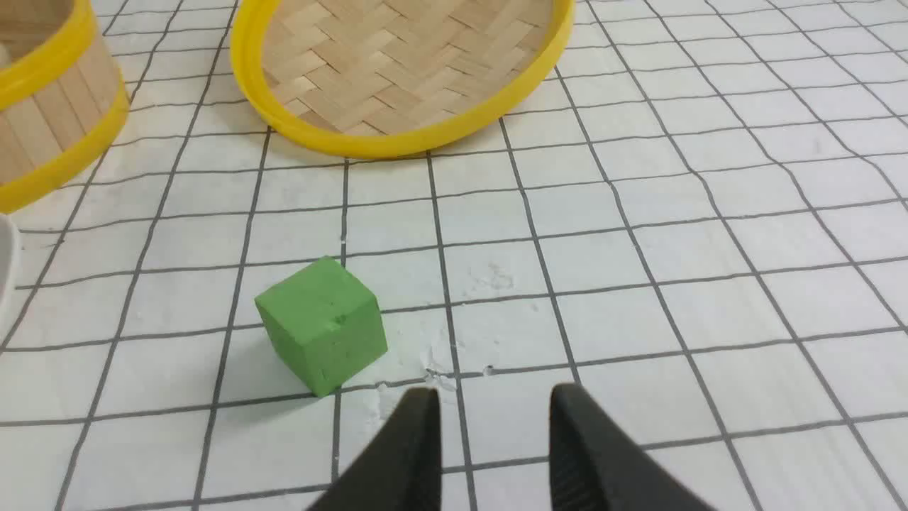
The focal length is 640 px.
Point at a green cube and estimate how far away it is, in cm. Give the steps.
Location: (320, 313)
Opposite edges: (293, 275), (357, 371)
Span in pixels = √((357 − 293)² + (371 − 275)²) = 115 px
True span ≈ 4.4 cm
Distance from the camera = focal length × true span ÷ span in pixels = 640 × 4.4 ÷ 115 = 24.5 cm
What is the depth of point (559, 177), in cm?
34.6
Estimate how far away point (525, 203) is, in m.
0.331
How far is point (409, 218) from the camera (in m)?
0.324
